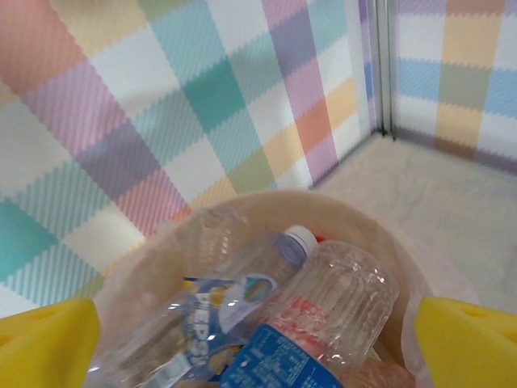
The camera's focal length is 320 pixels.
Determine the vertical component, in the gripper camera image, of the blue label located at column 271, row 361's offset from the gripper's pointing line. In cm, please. Down: 8.8 cm
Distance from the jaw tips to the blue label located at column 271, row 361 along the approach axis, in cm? Approximately 4.9 cm
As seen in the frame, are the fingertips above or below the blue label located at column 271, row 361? Above
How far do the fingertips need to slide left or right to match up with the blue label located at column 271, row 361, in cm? Right: 0.9 cm
